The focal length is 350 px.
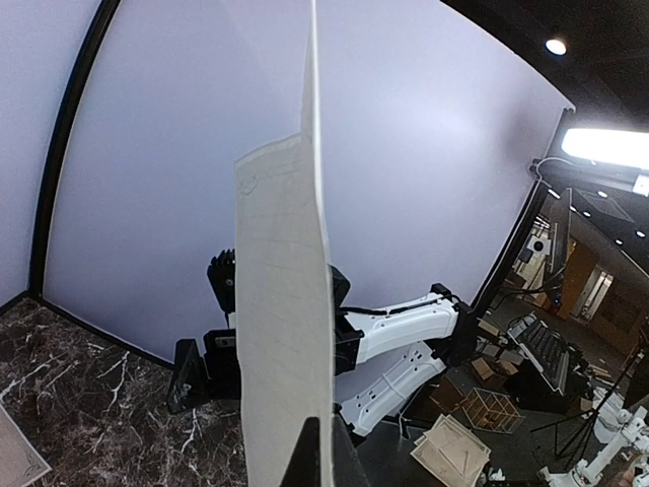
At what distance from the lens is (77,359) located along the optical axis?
1.844 ft

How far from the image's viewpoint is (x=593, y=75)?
1.825 meters

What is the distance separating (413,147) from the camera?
0.645 m

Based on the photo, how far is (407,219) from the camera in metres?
0.686

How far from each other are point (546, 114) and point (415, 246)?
1.427 feet

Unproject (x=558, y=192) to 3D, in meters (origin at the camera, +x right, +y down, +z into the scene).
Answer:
(0.533, -0.116, 0.633)

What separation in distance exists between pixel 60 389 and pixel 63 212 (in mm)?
397

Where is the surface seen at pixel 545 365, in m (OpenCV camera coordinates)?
(0.471, 0.247, 0.580)

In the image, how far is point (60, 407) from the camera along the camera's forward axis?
44.4 cm

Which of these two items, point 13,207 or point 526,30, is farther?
point 526,30

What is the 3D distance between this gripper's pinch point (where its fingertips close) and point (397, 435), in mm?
834

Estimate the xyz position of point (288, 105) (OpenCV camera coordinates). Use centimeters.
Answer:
(-5.1, -26.2, 61.6)

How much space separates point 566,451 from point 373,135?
3.277 m

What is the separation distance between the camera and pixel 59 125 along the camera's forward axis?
576 mm

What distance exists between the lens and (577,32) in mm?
1580

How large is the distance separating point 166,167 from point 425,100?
0.526 meters

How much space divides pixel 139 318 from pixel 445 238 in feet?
2.321

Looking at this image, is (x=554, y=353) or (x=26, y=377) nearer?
(x=26, y=377)

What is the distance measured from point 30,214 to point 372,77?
78.9cm

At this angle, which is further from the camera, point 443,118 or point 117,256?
point 117,256

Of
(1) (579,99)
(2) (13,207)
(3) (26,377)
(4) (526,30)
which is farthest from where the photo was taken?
(1) (579,99)

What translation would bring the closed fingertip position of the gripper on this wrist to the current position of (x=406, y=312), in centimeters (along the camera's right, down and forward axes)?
(12.6, 4.3, 38.9)

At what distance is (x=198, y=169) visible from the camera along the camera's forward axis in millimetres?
643

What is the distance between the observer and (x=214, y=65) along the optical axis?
58.8 centimetres

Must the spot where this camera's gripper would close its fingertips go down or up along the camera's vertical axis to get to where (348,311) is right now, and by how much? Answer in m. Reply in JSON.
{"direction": "down", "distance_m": 0.038}

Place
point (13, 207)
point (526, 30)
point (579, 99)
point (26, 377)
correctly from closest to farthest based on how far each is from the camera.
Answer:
point (26, 377)
point (13, 207)
point (526, 30)
point (579, 99)

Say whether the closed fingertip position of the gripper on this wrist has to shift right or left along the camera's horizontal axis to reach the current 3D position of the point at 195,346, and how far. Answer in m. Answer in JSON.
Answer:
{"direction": "left", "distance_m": 0.115}
